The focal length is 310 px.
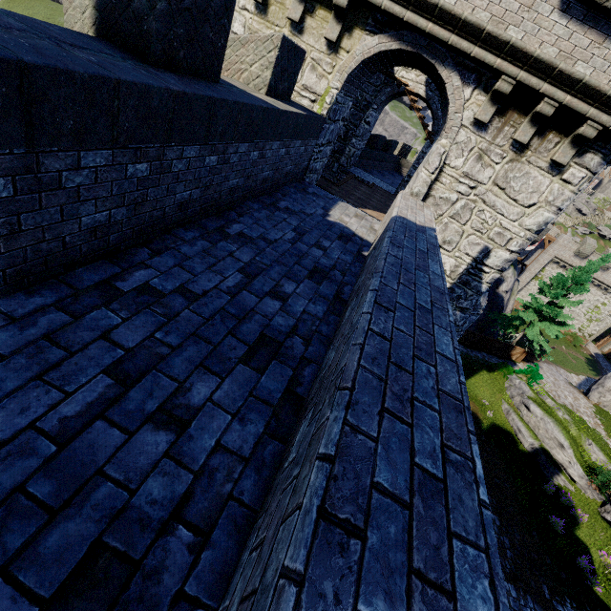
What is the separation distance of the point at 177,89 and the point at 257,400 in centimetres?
313

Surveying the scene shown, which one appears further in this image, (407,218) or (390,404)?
(407,218)

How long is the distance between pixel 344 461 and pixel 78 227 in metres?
3.05

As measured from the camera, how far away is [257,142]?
5.18 m

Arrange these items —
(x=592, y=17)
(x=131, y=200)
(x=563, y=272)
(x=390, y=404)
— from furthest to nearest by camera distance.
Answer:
1. (x=563, y=272)
2. (x=592, y=17)
3. (x=131, y=200)
4. (x=390, y=404)

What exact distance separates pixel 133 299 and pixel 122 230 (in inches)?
34.9

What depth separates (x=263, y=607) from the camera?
1021 mm

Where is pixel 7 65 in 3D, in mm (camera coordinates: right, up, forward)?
(-1750, 1408, 1792)

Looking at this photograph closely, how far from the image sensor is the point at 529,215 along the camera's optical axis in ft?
25.3

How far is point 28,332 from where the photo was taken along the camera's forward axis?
2346 millimetres

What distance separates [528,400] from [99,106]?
25576mm

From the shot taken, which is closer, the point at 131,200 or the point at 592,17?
the point at 131,200

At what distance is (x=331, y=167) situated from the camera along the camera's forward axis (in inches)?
634

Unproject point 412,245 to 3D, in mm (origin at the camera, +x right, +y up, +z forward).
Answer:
(1642, 912, 4672)

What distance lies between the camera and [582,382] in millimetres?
33875

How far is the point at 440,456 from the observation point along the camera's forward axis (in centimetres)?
171

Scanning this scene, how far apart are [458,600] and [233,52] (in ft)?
25.2

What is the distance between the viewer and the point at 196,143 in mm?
3734

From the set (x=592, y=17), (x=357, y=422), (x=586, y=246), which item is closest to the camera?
(x=357, y=422)

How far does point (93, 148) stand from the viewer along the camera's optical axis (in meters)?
2.55

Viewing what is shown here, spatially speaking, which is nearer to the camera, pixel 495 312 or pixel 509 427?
pixel 509 427

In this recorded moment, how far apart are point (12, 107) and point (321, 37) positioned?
783cm

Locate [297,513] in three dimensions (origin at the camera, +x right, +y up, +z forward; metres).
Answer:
(-0.03, -0.84, 1.24)
